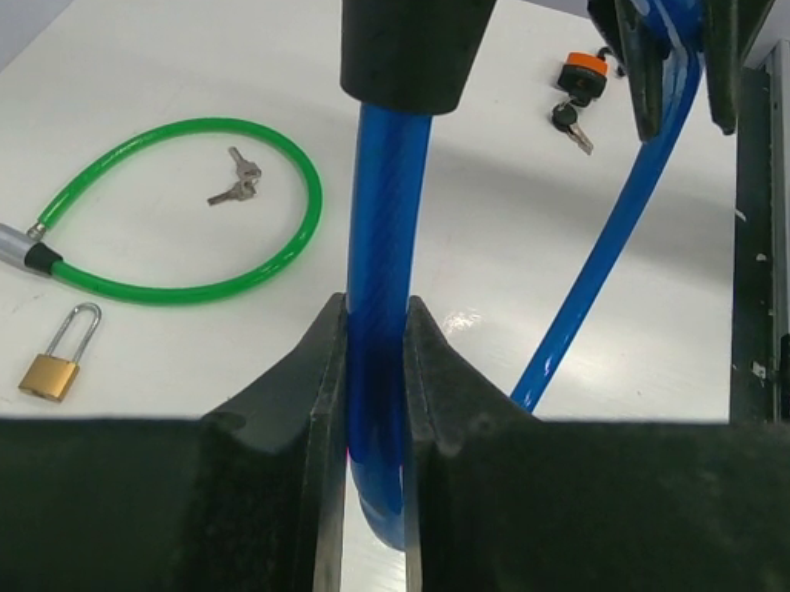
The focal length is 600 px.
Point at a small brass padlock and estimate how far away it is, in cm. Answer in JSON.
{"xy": [49, 377], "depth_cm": 40.8}
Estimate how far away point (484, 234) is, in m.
0.510
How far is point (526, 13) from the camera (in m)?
0.674
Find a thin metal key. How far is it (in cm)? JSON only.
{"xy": [564, 114], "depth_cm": 57.5}
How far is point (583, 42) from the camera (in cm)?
65.3
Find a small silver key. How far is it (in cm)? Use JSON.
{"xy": [248, 169], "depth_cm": 52.4}
